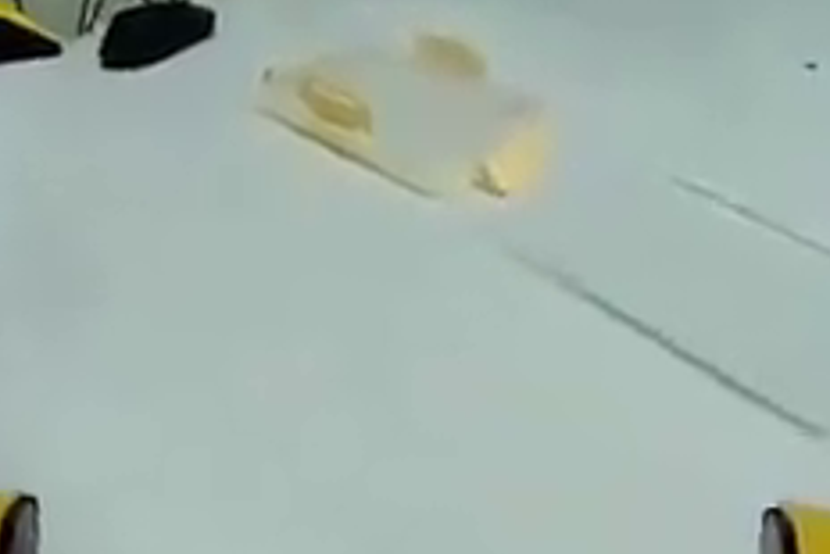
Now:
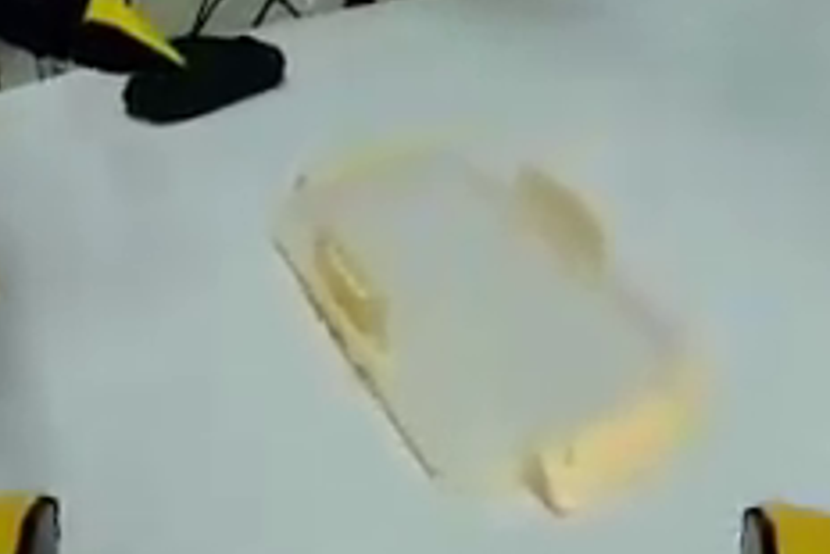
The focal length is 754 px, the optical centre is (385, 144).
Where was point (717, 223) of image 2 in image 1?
[549, 59]
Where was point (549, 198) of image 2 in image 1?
[438, 48]
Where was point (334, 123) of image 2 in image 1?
[273, 44]
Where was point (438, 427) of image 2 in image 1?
[413, 170]
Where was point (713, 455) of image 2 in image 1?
[582, 159]
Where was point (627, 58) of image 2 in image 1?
out of view
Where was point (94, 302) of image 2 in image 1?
[150, 166]
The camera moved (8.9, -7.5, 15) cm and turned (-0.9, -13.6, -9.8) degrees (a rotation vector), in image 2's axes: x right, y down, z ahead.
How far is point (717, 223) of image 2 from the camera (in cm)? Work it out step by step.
Same point in image 1: (549, 59)
Lens distortion: too large to triangulate
Depth by eye ≈ 33.2 cm
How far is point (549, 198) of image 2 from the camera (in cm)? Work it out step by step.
Same point in image 1: (438, 48)
Lens distortion: small
Corrected for the turn = (438, 48) rotated by (0.9, 13.6, 9.8) degrees = (642, 58)
Shift in y = 58 − 198 = -140 px
Pixels from centre = 58 − 144 = -86 px
Depth = (focal length × move down − pixels from centre × move ahead) / shift = (754 × (-7.5) − (-86) × 15) / (-140) = (-5655 − (-1290)) / (-140) = -4365 / (-140) = 31.2 cm
